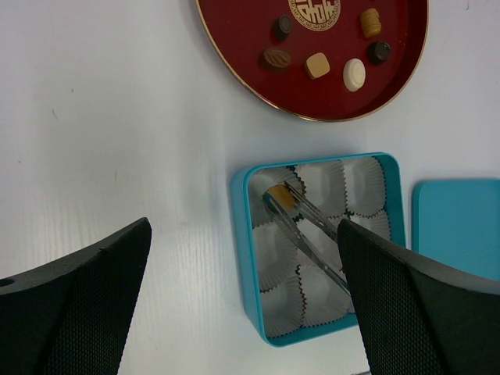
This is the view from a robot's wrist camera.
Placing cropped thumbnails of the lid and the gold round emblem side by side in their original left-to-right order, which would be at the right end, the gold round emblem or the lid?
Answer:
the lid
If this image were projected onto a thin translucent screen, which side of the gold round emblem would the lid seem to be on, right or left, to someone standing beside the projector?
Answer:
right
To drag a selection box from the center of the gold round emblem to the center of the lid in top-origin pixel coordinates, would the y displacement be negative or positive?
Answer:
positive
